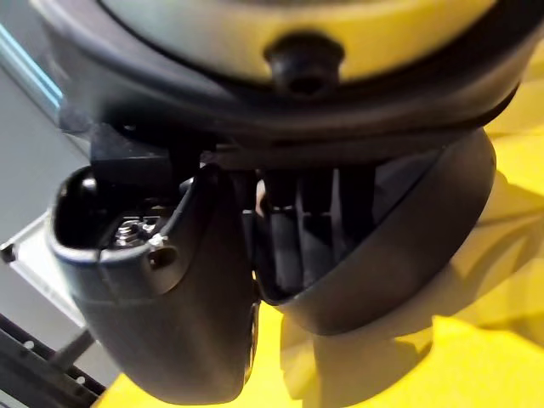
Prompt: How far into the scene is the spot at 518,350, counting from the camera?
Response: 0.068 m

Prompt: Compute the depth of the spot at 505,340 in camera coordinates.
Response: 0.072 m

Prompt: Now find how far the spot at 505,340 is from the spot at 246,215.
Response: 0.088 m

Prompt: Say the depth of the spot at 246,215.
Response: 0.097 m

Prompt: Depth estimate for the spot at 227,242, please.
Response: 0.067 m

Prompt: I'd like the distance from the camera to the spot at 379,81.
Response: 0.051 m

Prompt: From where this photo was taken, how far away is the spot at 88,123?
Response: 0.061 m

